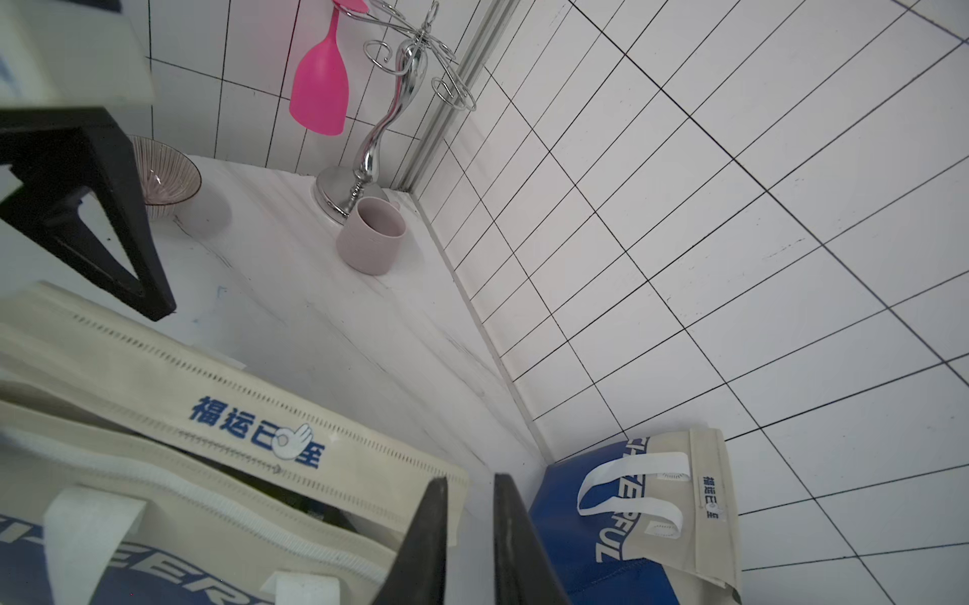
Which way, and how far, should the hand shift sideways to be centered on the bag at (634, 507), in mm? Around 176 mm to the right.
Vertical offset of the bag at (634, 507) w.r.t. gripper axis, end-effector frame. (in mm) 264 mm down in the tool frame.
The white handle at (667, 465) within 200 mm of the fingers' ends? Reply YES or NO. NO
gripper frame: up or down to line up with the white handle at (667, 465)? You'd move down.
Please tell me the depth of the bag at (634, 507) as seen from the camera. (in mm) Roughly 369 mm from the viewpoint.
